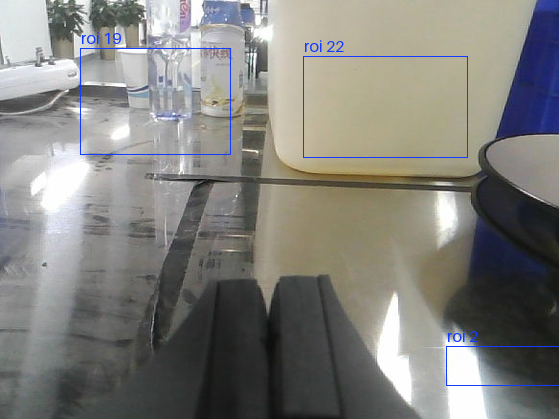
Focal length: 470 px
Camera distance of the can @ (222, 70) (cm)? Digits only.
71.1

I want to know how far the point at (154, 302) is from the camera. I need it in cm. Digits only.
27.7

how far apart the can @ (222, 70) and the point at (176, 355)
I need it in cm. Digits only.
67.5

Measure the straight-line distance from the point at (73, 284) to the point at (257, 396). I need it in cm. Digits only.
24.5

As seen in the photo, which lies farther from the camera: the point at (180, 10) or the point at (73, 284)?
point at (180, 10)

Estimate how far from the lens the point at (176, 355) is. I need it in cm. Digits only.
8.2

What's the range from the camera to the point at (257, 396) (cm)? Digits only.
7.7

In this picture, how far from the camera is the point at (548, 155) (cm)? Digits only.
35.0

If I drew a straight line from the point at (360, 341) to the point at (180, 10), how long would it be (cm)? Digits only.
62.5

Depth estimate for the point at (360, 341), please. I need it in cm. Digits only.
8.8

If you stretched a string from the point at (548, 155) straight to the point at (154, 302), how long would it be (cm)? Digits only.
29.3

